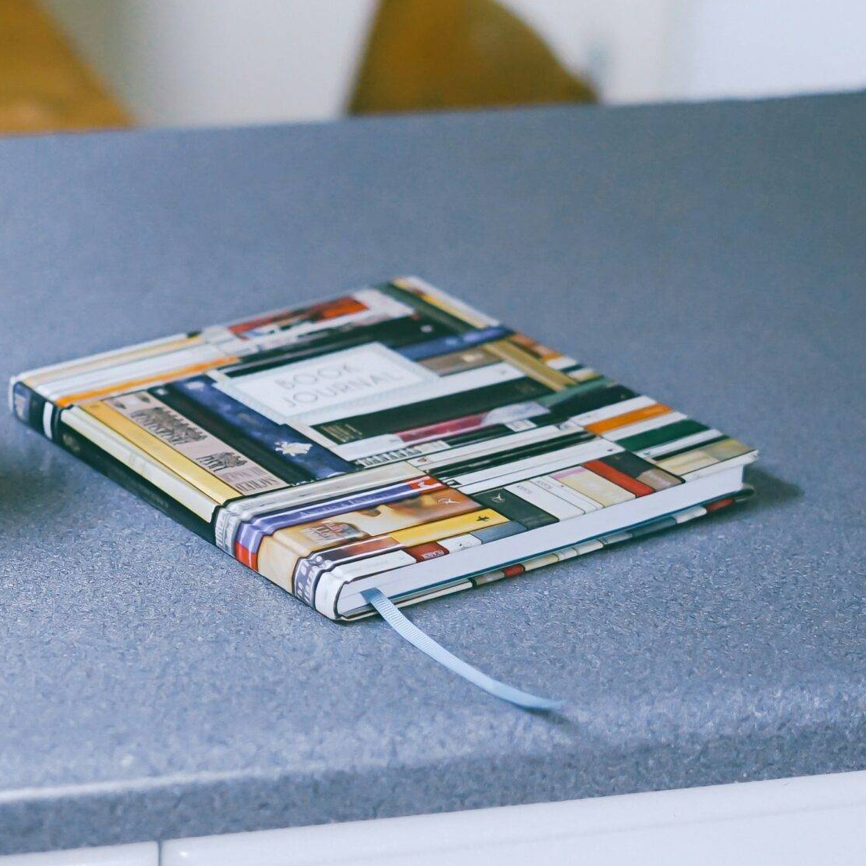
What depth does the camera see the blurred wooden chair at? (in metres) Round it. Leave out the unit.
2.16
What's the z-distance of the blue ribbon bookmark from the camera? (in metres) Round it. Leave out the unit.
0.84
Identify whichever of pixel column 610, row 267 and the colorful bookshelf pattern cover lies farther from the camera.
pixel column 610, row 267
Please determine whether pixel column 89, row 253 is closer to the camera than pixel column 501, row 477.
no
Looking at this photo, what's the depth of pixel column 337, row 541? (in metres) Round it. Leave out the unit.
0.88
